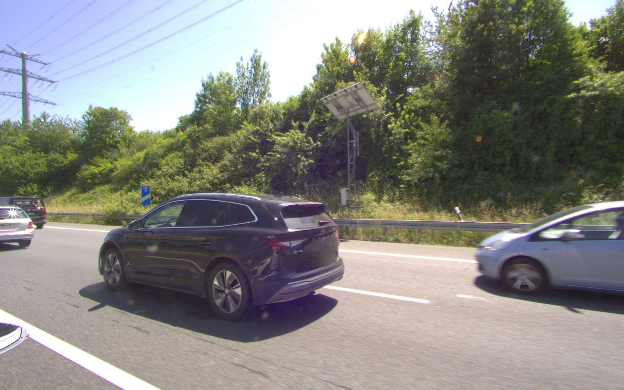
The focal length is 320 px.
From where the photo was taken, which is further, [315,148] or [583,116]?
[315,148]

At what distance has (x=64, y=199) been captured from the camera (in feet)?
119

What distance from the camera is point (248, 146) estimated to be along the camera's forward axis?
940 inches

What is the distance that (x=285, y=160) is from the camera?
2034 centimetres

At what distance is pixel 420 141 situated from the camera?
15.9 meters

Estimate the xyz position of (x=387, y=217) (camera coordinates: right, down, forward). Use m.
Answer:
(3.10, 0.68, 13.23)

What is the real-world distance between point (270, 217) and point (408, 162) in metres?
15.0

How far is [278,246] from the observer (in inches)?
151

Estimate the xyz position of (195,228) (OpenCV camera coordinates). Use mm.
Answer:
(-1645, 376, 4486)

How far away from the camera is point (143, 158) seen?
32.7 metres

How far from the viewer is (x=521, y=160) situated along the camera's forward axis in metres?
14.3

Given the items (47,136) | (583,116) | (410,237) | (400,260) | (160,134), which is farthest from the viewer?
(47,136)

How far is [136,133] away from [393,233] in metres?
41.9

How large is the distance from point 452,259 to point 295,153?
1385 cm

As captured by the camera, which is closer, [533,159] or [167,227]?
[167,227]

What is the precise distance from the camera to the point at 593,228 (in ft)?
16.0

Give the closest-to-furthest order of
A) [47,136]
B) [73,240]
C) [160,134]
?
[73,240] < [160,134] < [47,136]

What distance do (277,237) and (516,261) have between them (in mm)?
4060

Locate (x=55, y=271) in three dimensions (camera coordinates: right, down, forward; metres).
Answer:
(-5.65, 1.49, 7.01)

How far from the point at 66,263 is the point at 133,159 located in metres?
30.3

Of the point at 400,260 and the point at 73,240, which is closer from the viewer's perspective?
the point at 400,260

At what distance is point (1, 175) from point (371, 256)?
55.9 meters

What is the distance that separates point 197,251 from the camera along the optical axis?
4380 mm
